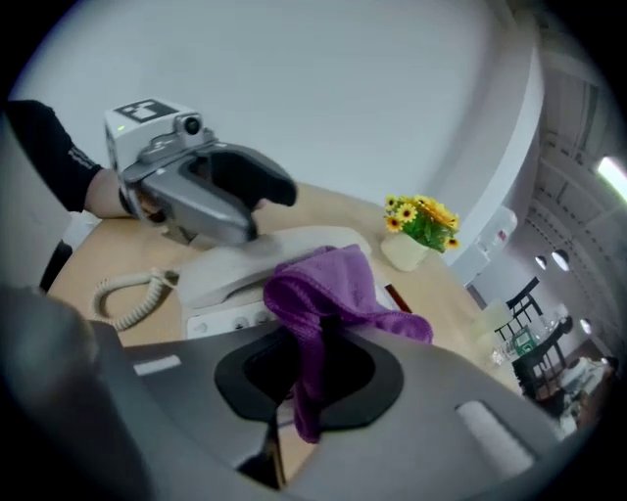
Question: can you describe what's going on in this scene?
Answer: a gripper in the foreground is holding a purple cloth over a pale corded telephone on a light wooden table. another gripper, with a camera and a square black and white marker on it, is held over the table on the left. there's a small pot of yellow flowers on the table, and dark chairs and hanging lights in the background.

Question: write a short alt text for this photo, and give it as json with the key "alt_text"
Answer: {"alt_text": "a gripper holding a purple cloth over a corded desk phone, with a second gripper and a pot of yellow flowers nearby"}

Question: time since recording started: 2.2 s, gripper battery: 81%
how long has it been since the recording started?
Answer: it's been 2.2 seconds since the recording started.

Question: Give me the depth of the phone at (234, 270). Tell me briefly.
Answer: The distance from the camera to the phone at (234, 270) is 109 mm.

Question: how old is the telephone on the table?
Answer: can't tell from the photo

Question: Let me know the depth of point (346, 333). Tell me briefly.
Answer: Relative to the camera, point (346, 333) sits at a depth of 78 mm.

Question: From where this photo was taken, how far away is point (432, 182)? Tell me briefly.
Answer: Point (432, 182) has a depth from the camera of 726 mm.

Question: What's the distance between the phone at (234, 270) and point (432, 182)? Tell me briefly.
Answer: The distance of the phone at (234, 270) from point (432, 182) is about 1087 mm.

